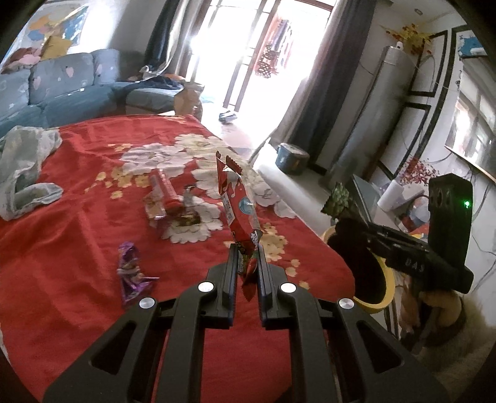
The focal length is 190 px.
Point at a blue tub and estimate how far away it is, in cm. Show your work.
Position in the image: (291, 155)
Edge pixels: (277, 156), (307, 163)
Span in pixels = sqrt((307 - 277)^2 + (163 - 156)^2) = 31 px
Actual span ≈ 32.2 cm
Distance = focal length * actual span / span in pixels = 190 * 32.2 / 31 = 197.4 cm
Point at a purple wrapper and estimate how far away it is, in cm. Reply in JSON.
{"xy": [130, 276], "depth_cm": 16.9}
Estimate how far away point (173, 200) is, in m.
0.268
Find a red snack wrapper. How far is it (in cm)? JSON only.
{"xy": [237, 203], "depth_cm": 13.0}
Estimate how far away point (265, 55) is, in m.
2.226
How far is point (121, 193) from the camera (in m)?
0.262
